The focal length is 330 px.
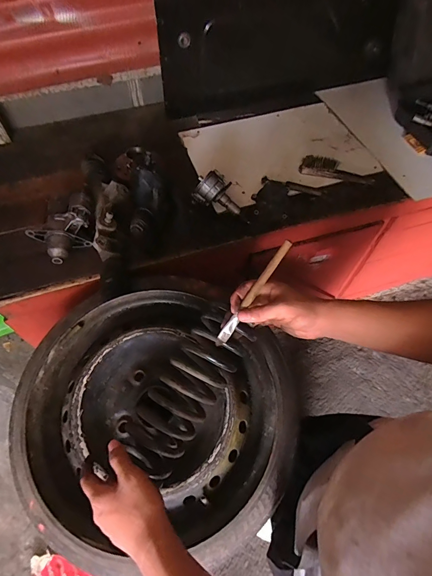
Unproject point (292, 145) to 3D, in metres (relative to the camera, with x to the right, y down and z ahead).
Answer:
(0.236, -0.440, 1.034)

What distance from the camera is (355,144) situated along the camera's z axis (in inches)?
40.71

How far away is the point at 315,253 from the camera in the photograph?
3.330 feet

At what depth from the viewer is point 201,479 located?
0.48m

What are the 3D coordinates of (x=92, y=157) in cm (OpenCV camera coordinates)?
(-33.6, -35.5, 90.8)

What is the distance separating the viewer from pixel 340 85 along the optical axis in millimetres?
1168

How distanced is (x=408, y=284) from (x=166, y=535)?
4.946 feet

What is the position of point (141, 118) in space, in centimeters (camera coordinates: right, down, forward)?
(-23.1, -52.4, 103.4)

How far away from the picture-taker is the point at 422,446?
0.939 ft

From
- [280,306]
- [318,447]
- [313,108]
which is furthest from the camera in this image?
[313,108]

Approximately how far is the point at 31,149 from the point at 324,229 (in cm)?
90.2

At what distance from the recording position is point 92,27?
0.87 m

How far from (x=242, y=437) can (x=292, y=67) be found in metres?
1.14

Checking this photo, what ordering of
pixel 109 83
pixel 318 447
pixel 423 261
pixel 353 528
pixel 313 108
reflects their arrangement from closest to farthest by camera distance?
1. pixel 353 528
2. pixel 318 447
3. pixel 109 83
4. pixel 313 108
5. pixel 423 261

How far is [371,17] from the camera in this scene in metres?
1.08

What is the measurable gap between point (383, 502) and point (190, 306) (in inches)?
15.44

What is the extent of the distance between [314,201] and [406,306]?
569mm

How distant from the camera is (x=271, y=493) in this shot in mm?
611

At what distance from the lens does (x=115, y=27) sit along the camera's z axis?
0.88m

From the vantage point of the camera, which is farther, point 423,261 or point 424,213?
point 423,261

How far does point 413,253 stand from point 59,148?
4.272 ft

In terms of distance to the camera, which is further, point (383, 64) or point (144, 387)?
point (383, 64)
